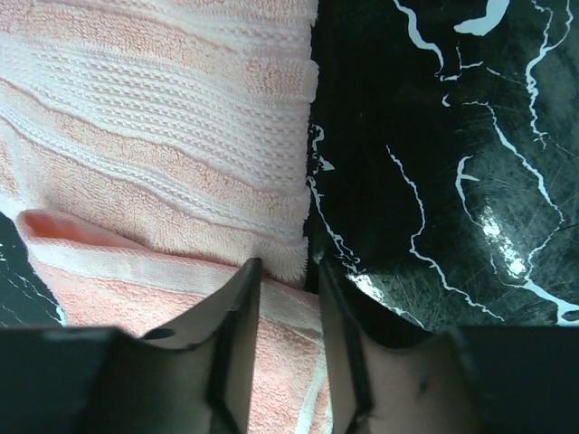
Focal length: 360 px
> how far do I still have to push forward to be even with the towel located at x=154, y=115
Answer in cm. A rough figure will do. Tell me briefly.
4 centimeters ahead.
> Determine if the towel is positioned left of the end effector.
yes
